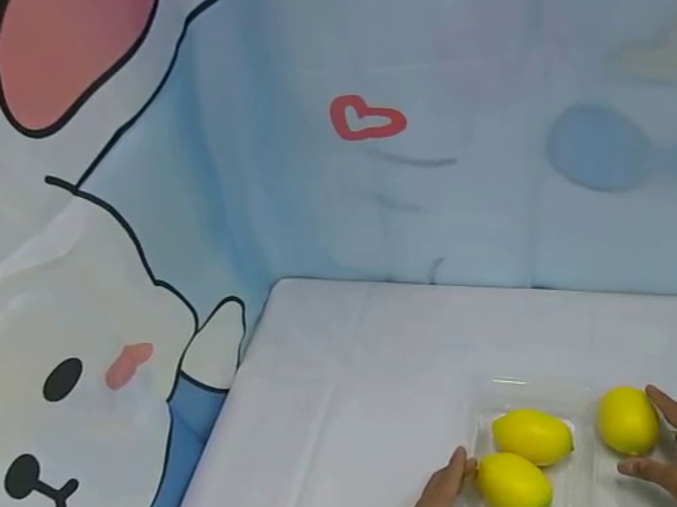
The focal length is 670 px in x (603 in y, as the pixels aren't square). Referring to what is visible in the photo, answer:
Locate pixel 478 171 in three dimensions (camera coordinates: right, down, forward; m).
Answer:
(0.140, -0.090, 0.670)

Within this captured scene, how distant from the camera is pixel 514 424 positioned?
59.3 centimetres

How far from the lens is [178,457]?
65.1 centimetres

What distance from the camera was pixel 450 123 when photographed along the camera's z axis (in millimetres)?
634

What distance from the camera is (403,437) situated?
66.8 centimetres

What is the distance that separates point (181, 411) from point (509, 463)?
330 millimetres

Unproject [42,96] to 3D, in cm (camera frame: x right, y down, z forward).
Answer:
(-18.9, -11.0, 48.3)

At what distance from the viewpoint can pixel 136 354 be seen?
23.89 inches

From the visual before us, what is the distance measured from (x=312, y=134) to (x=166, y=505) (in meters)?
0.417

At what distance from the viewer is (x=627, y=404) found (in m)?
0.594

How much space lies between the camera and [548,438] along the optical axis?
58.4cm

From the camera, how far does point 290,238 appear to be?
0.815 meters

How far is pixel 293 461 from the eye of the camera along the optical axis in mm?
668

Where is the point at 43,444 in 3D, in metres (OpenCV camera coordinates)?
(-0.215, 0.157, 0.499)
